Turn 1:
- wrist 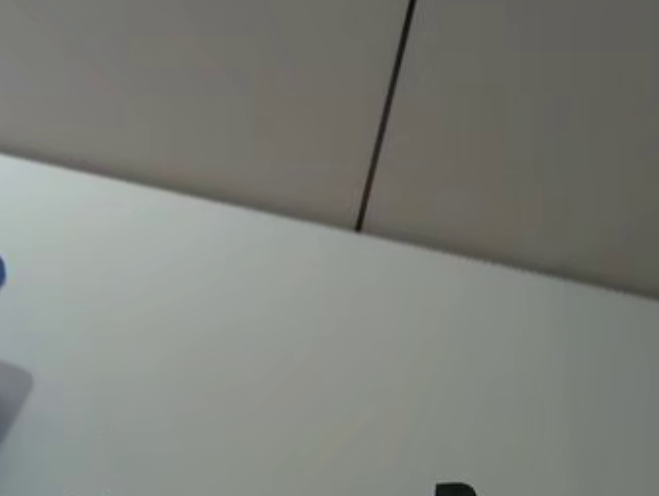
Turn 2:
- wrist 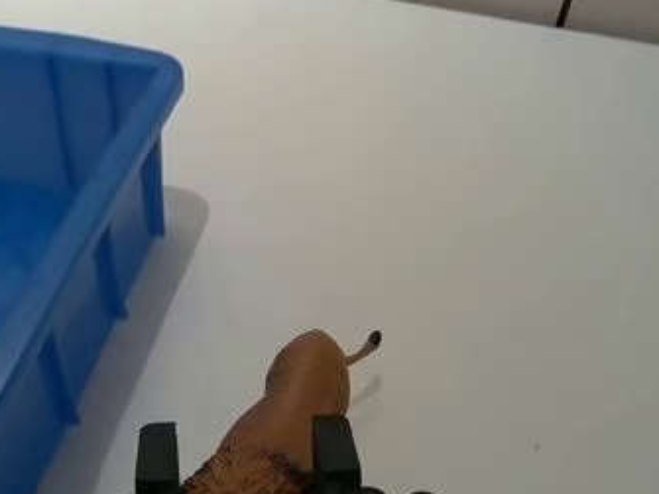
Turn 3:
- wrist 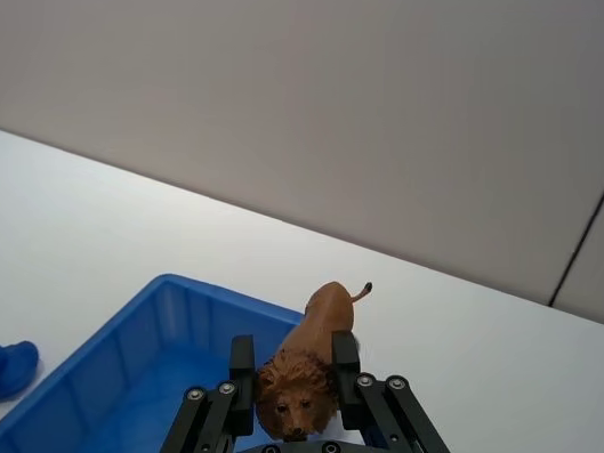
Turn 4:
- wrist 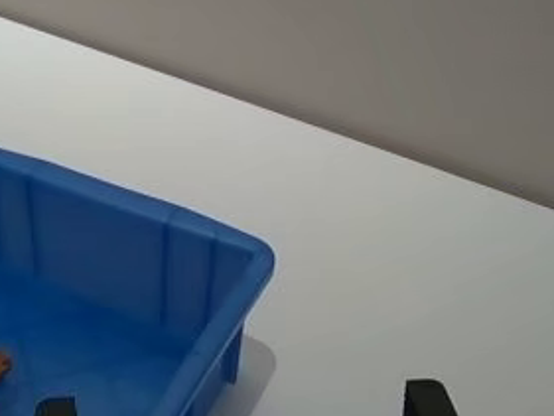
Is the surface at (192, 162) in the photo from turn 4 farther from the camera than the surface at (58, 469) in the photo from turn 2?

yes

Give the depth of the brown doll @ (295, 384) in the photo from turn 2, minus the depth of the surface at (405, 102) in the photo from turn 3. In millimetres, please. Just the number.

-267

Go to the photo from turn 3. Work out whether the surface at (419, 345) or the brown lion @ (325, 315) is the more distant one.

surface at (419, 345)

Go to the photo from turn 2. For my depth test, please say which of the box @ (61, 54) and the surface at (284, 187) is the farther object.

surface at (284, 187)

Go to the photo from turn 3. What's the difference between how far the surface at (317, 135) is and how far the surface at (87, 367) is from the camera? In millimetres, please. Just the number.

216

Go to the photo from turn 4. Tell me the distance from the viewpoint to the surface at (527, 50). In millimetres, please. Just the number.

473

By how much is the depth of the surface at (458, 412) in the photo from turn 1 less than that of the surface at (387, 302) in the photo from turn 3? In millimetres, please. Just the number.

69

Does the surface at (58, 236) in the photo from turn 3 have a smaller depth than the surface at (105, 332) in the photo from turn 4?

no

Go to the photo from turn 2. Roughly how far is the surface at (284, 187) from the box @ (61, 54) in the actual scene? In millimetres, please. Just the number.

111

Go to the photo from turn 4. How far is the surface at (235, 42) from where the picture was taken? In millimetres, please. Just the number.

554

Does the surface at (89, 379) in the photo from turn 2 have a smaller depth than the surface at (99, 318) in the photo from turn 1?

yes

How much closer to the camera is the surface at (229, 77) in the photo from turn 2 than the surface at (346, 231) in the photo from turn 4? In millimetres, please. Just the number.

68

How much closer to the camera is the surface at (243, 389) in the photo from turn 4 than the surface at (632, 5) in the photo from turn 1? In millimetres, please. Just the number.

90

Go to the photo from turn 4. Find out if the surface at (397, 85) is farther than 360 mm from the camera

yes

